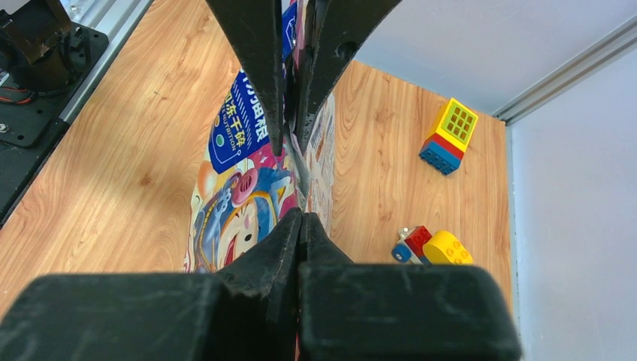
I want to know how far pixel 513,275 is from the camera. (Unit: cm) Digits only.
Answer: 54.6
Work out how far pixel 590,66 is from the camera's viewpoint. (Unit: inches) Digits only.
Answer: 21.4
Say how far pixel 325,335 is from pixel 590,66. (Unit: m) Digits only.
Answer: 0.724
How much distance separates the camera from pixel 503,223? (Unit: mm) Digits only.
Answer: 575
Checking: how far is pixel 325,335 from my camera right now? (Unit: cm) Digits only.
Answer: 3.0
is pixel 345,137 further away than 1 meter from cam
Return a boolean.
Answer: false
